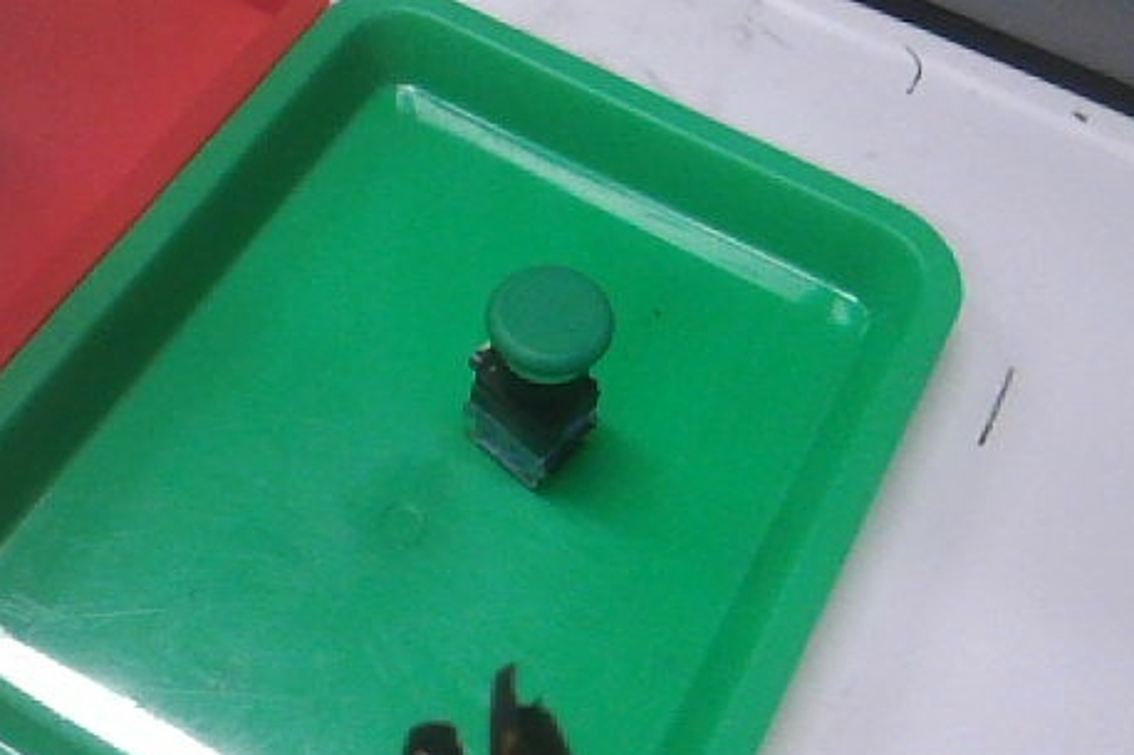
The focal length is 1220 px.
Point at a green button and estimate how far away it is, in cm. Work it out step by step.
Position in the image: (550, 318)
Edge pixels: (489, 325), (612, 325)
Apparent span = 612 - 489 = 123 px
Actual span ≈ 3.6 cm
Distance from the camera = focal length × actual span / apparent span = 1220 × 3.6 / 123 = 35.7 cm
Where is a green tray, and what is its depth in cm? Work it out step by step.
Position in the image: (214, 548)
Edge pixels: (40, 335), (786, 679)
Apparent span = √((786 - 40)² + (679 - 335)²) = 821 px
Actual span ≈ 25.7 cm
Distance from the camera = focal length × actual span / apparent span = 1220 × 25.7 / 821 = 38.2 cm
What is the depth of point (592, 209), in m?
0.47
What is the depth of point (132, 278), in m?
0.41
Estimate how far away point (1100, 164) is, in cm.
50.1
